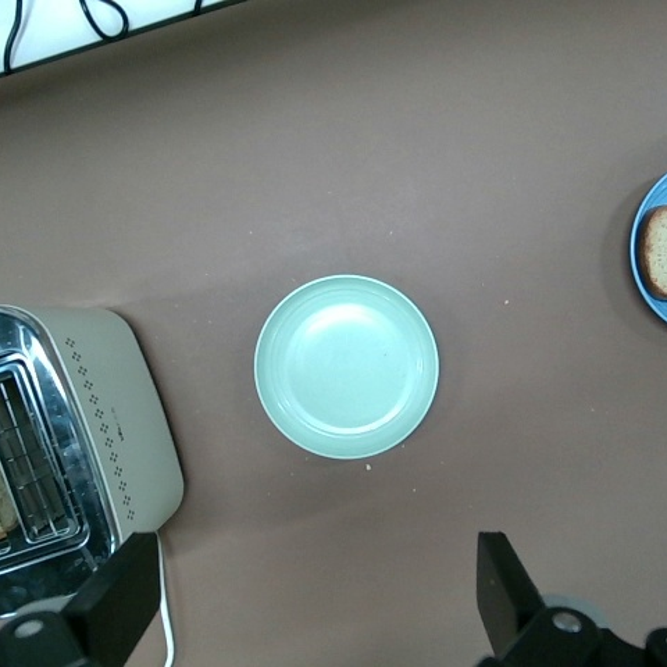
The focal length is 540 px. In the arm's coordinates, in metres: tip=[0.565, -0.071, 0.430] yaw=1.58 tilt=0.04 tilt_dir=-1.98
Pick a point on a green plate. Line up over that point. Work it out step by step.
Green plate: pixel (345, 355)
Where the gripper would land: (362, 368)
Gap right in the picture ≈ -0.018 m
Gap up in the picture ≈ 0.015 m
Picture right, in the arm's axes = (cos(yaw), sin(yaw)) = (cos(1.58), sin(1.58)) = (-0.009, 1.000)
Picture up, in the arm's axes = (-sin(yaw), cos(yaw)) = (-1.000, -0.009)
Move = gap right · picture right + gap up · picture up = -0.018 · (-0.009, 1.000) + 0.015 · (-1.000, -0.009) = (-0.015, -0.018) m
New position = tip + move = (0.565, -0.071) + (-0.015, -0.018) = (0.550, -0.089) m
Distance to move = √((-0.015)² + (-0.018)²) = 0.023 m
Already lined up (within 0.02 m)? 0.023 ≥ 0.02, so no
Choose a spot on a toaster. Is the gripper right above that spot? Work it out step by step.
Toaster: pixel (52, 382)
Where the gripper would land: (362, 368)
Gap right in the picture ≈ -0.242 m
Gap up in the picture ≈ 0.012 m (measured in the arm's xy plane; from this camera angle, the point appears below the landing spot)
Picture right, in the arm's axes = (cos(yaw), sin(yaw)) = (cos(1.58), sin(1.58)) = (-0.009, 1.000)
Picture up, in the arm's axes = (-sin(yaw), cos(yaw)) = (-1.000, -0.009)
Move = gap right · picture right + gap up · picture up = -0.242 · (-0.009, 1.000) + 0.012 · (-1.000, -0.009) = (-0.010, -0.242) m
New position = tip + move = (0.565, -0.071) + (-0.010, -0.242) = (0.555, -0.313) m
Distance to move = √((-0.010)² + (-0.242)²) = 0.242 m
Lined up (within 0.02 m)? 0.242 ≥ 0.02, so no
